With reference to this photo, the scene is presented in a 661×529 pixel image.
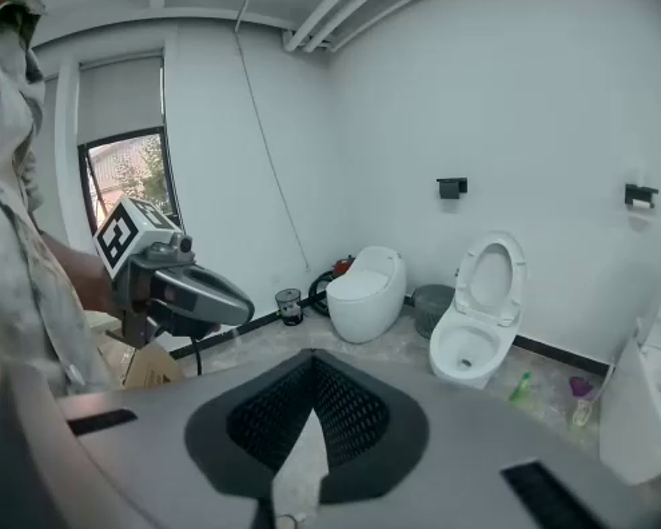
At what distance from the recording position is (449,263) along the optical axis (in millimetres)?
1600

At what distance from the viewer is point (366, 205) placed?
2.113m

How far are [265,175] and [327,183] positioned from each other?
71.0cm

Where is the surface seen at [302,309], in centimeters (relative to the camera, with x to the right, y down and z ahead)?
(-30.9, 50.2, 221.6)

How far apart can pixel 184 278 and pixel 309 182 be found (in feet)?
6.735

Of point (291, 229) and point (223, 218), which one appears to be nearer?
point (223, 218)

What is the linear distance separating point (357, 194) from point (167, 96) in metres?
2.121

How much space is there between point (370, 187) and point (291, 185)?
2.670 ft

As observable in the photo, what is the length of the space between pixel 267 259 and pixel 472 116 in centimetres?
210.1

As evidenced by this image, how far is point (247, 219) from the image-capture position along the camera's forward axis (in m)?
1.751

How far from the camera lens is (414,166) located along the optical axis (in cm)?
157.0

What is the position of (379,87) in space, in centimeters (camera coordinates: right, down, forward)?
(50.1, -164.9, 149.9)

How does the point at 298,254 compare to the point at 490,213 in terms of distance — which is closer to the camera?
the point at 490,213

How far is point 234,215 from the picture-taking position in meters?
1.674

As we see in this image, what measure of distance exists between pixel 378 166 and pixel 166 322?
206.7 centimetres

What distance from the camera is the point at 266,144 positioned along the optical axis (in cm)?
170.3

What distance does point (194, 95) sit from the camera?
1.219 m

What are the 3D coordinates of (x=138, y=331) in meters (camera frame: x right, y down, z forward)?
(-0.212, 0.080, 0.165)

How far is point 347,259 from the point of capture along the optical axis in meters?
2.200

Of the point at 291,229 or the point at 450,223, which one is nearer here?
the point at 450,223

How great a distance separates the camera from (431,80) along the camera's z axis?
115.9cm
